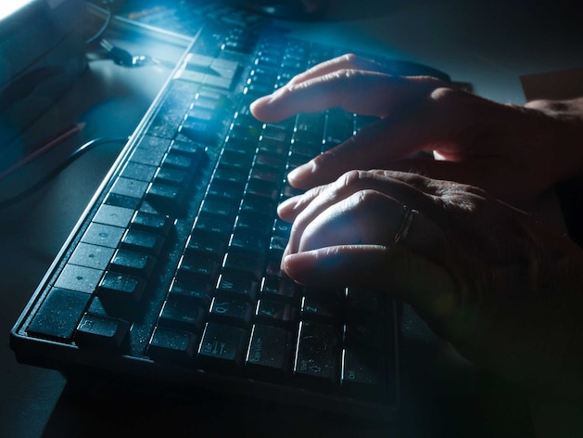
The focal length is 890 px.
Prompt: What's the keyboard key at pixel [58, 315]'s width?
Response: 20 mm

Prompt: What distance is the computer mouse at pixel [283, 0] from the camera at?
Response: 778 mm

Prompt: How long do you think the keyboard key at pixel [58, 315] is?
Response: 31 mm

